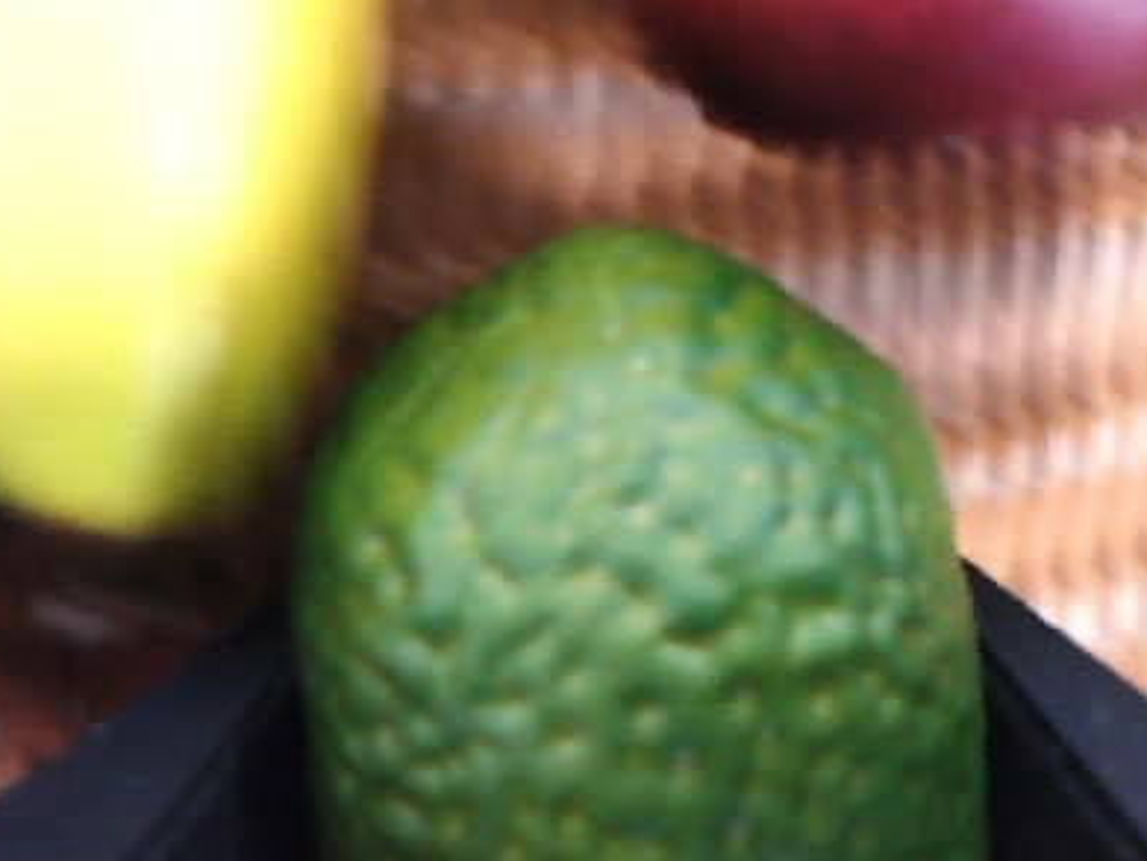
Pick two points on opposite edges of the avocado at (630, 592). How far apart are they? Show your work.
Real size ≈ 4.4 cm
Opposite edges: (295, 592), (966, 592)
Apparent size = 966 − 295 = 671 px
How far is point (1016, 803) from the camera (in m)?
0.09
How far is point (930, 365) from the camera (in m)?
0.14
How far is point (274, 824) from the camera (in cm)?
9.7
